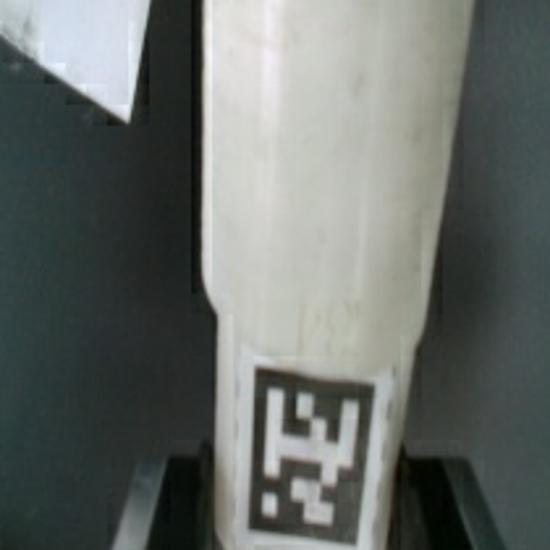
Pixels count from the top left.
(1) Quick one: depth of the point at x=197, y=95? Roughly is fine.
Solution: 4 in
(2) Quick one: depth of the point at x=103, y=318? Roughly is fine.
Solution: 4 in
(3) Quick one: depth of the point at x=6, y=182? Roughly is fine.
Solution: 4 in
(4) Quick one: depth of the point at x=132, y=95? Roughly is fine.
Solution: 4 in
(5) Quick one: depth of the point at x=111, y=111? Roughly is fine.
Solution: 4 in
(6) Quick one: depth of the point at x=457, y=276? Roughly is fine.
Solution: 4 in
